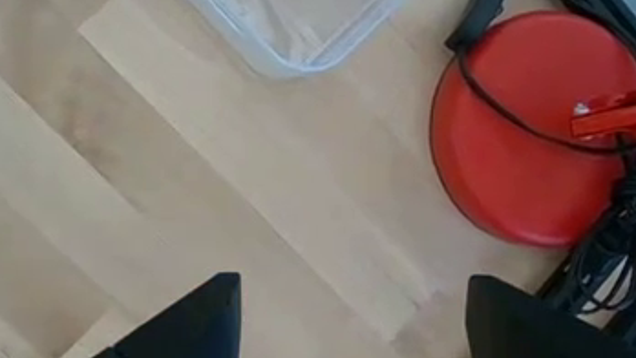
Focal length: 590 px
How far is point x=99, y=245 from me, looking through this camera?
32.9 cm
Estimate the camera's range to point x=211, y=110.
34.5 cm
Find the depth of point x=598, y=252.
35.2 cm
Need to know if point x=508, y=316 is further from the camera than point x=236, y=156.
no
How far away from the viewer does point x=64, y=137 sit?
32.6 cm
